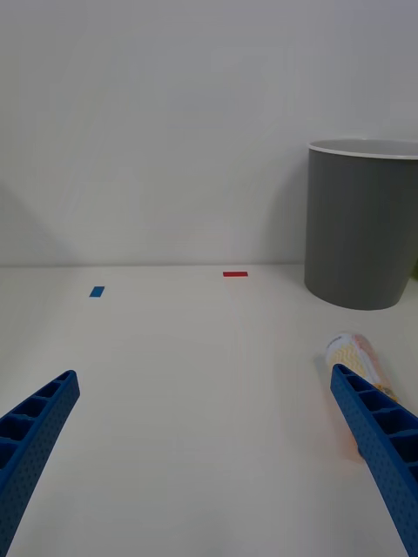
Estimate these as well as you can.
Operator: I'd like the distance from the camera to the point at (196, 513). Use a full sentence.
Robot: From the lens, the point at (196, 513) is about 27 cm away.
Operator: The point at (50, 46) vs the point at (154, 454), which is nearer the lens? Use a full sentence.
Robot: The point at (50, 46) and the point at (154, 454) differ in depth, and the closer of them is the point at (154, 454).
Operator: How far is the point at (369, 441) to the point at (154, 454)? Use a full sentence.
Robot: In the real scene, the point at (369, 441) and the point at (154, 454) are separated by 25 cm, point to point.
Operator: Distance of the point at (369, 441) from the lens? Use a full sentence.
Robot: The distance between the lens and the point at (369, 441) is 11 cm.
Operator: Where along the depth axis is the point at (369, 379), counting from the camera? Use a full sentence.
Robot: From the viewpoint of this photo, the point at (369, 379) is 33 cm away.
Operator: Estimate how far from the lens the point at (148, 130) is. Use a full sentence.
Robot: From the viewpoint of this photo, the point at (148, 130) is 56 cm away.
Operator: Is the point at (205, 374) at less than 64 cm from the camera? Write 1 for yes and 0 for no.
Robot: 1
Operator: Please compute the straight-line distance between the point at (196, 513) and the point at (50, 46). Use a full sentence.
Robot: The distance separating the point at (196, 513) and the point at (50, 46) is roughly 62 cm.
